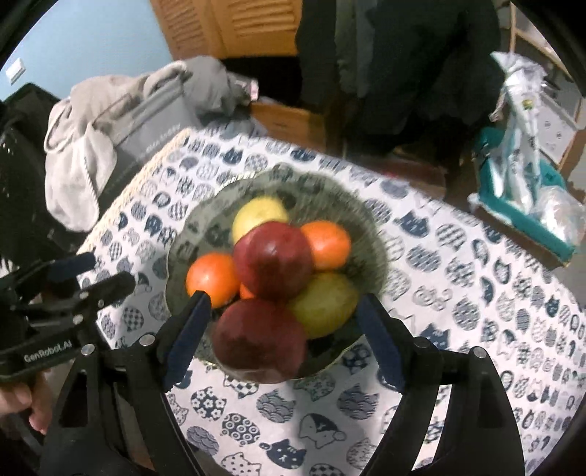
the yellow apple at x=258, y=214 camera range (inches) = 9.4
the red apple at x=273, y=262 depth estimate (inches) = 6.6
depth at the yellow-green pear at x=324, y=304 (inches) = 7.2
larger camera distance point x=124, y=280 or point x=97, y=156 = point x=97, y=156
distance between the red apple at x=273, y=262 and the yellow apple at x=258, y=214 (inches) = 3.3
